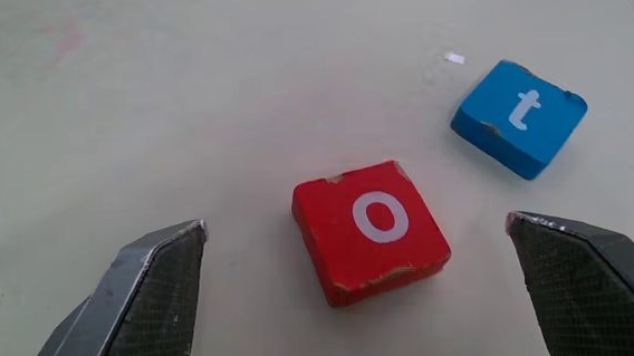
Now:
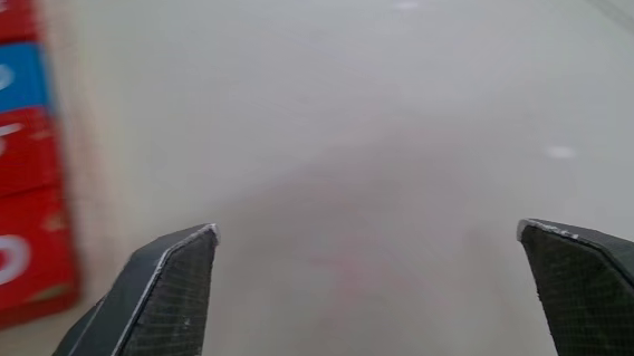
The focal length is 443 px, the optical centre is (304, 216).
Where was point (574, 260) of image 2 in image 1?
on the gripper
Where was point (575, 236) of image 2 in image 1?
on the gripper
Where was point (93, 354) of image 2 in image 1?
on the gripper
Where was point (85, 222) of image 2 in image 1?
out of view
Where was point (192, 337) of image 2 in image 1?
on the gripper
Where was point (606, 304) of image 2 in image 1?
on the gripper
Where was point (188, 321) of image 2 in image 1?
on the gripper
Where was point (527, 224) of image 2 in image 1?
on the gripper
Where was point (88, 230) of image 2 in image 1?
out of view
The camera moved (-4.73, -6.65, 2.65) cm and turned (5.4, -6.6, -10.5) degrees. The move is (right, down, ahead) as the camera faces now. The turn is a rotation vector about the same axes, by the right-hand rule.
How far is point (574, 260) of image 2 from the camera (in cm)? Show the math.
Match in image 1: it moves with the camera, so can't triangulate
Depth by eye ≈ 7.9 cm
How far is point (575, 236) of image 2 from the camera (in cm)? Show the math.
Match in image 1: it moves with the camera, so can't triangulate
Depth by eye ≈ 8.1 cm
